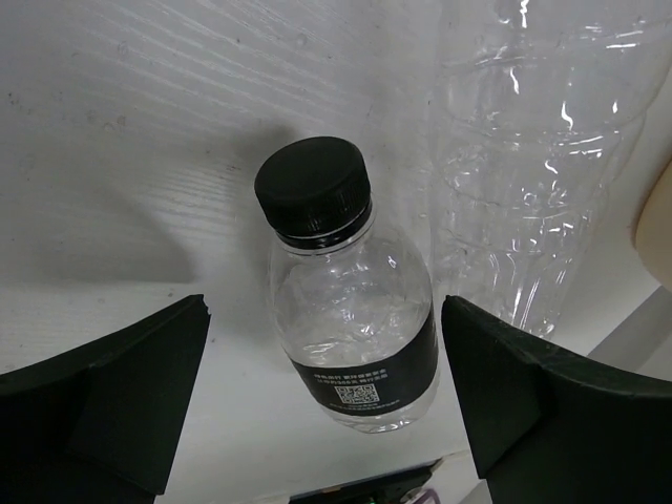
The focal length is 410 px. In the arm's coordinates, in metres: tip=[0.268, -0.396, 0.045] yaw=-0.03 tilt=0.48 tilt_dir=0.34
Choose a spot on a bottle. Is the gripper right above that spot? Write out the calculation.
Bottle: pixel (353, 317)
Where the gripper would land: (322, 302)
Offset right in the image ≈ 0.004 m
Offset up in the image ≈ 0.007 m (as if seen from straight overhead; perspective puts the point's pixel below the landing spot)
Image right, in the arm's axes = (cos(yaw), sin(yaw)) = (cos(-0.03), sin(-0.03)) = (1.000, -0.030)
Image up, in the arm's axes = (-sin(yaw), cos(yaw)) = (0.030, 1.000)
Move = offset right × image right + offset up × image up = 0.004 × (1.000, -0.030) + 0.007 × (0.030, 1.000) = (0.004, 0.007) m
Target = tip + move = (0.268, -0.396) + (0.004, 0.007) = (0.272, -0.389) m
Length of the move = √(0.004² + 0.007²) = 0.008 m
Lined up (within 0.02 m)? 0.008 < 0.02, so yes
